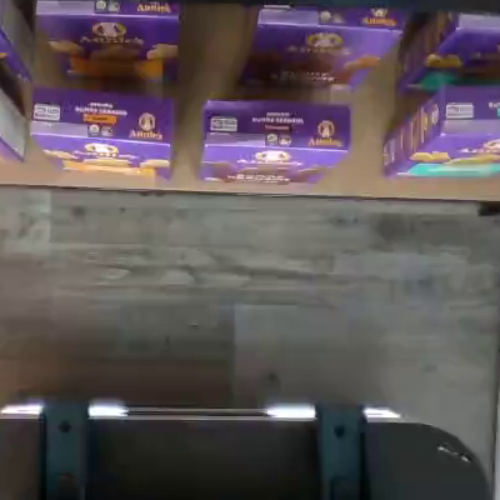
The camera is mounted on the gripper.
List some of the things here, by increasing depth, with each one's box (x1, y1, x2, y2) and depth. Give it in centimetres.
- purple snack box: [201, 100, 351, 184], 72.5 cm
- purple snack box: [31, 89, 174, 179], 72.7 cm
- purple snack box: [242, 6, 406, 86], 76.8 cm
- purple snack box: [36, 0, 179, 80], 78.4 cm

